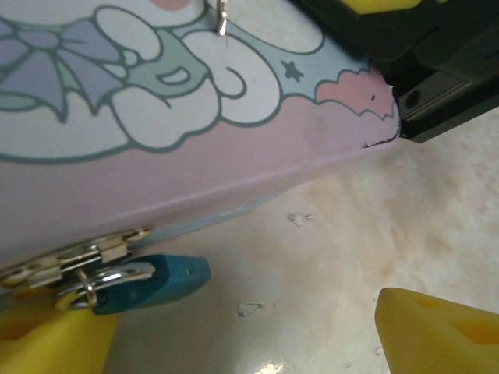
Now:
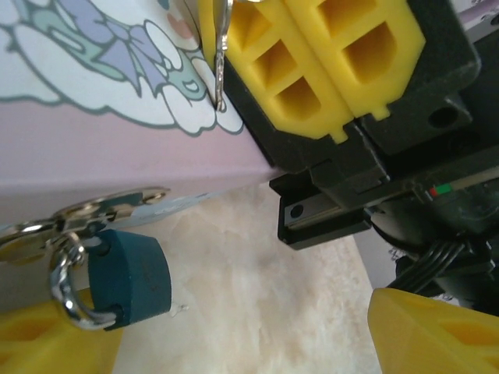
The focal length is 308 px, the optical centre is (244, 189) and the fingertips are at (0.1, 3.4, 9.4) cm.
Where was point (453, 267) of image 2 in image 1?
out of view
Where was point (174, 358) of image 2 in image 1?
[307, 259]
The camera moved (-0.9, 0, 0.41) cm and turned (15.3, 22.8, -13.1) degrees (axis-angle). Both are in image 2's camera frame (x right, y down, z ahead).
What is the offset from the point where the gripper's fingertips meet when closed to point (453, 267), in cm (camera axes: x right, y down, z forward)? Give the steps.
In image 1: out of view, so can't triangulate
Depth ~ 12.2 cm
Right of the camera = (x - centre x) * depth / focal length = (453 - 244) * 12.2 / 308 = 8.3 cm
Down from the camera = (y - centre y) * depth / focal length = (267 - 189) * 12.2 / 308 = 3.1 cm
From the fingertips = (right, down, depth) - fingertips = (8.3, 3.1, 12.2) - (0.1, 3.4, 9.4) = (8.2, -0.3, 2.8) cm
Would the fingertips close on that exact spot? no
